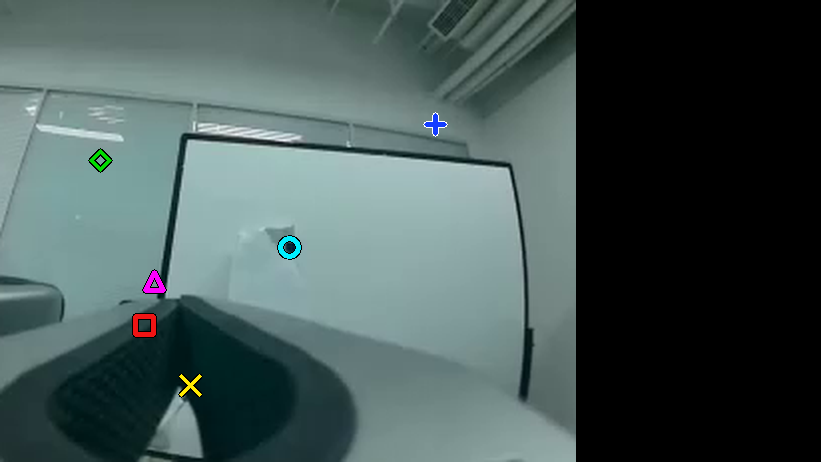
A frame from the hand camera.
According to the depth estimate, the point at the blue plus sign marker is 229.2 cm from the camera.
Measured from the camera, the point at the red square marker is 8.8 cm away.
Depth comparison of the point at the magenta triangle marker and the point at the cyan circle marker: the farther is the point at the magenta triangle marker.
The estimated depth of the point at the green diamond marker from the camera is 149.1 cm.
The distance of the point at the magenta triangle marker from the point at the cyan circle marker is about 102.3 cm.
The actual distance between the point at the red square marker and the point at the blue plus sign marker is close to 263.9 cm.
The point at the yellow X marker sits 10.8 cm from the camera.
